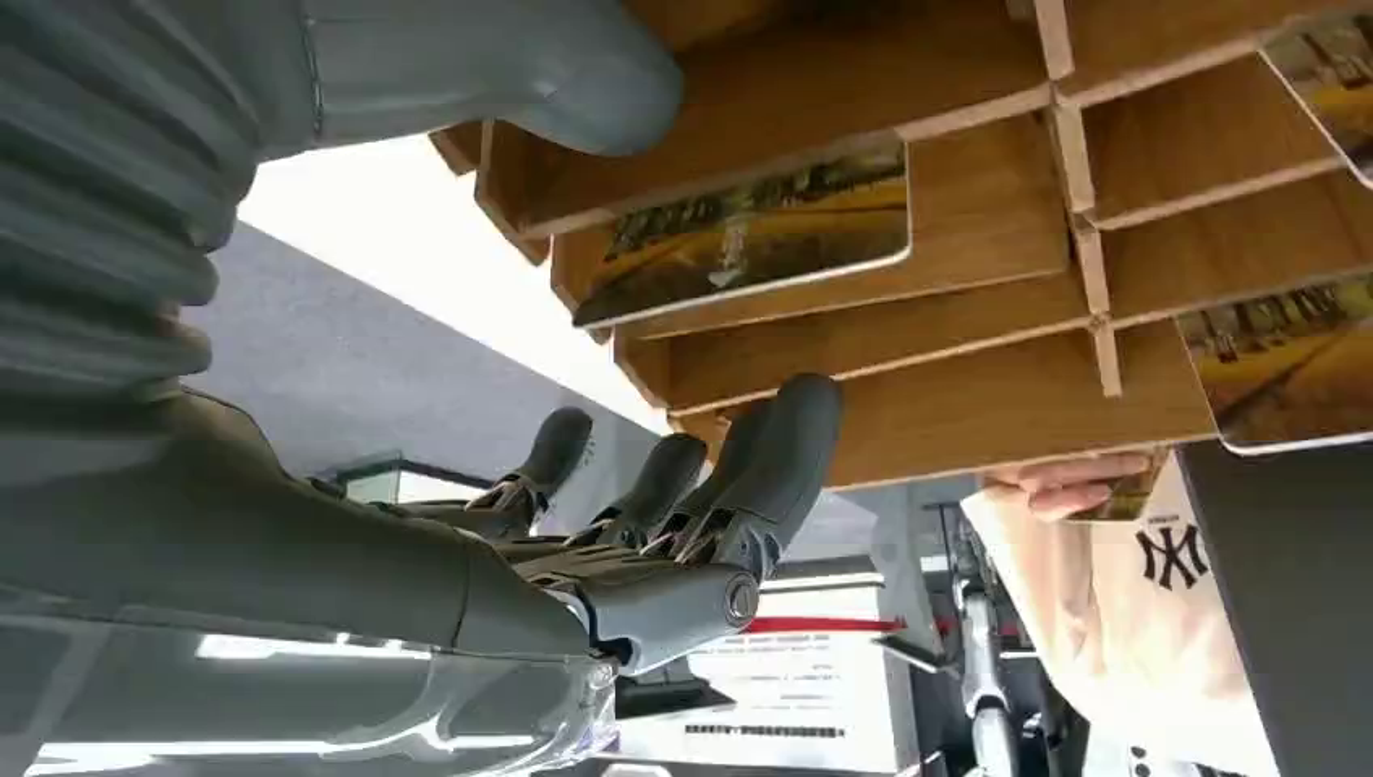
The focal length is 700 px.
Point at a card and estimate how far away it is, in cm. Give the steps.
Pixel: (808, 225)
Endpoints: (603, 281), (906, 199)
Span in the image = sqrt((906 - 603)^2 + (281 - 199)^2) = 314 px
Real span: about 5.1 cm
Distance = focal length * real span / span in the image = 700 * 5.1 / 314 = 11.4 cm
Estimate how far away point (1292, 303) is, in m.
0.127
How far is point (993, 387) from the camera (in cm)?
17.1
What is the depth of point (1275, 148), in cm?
11.3
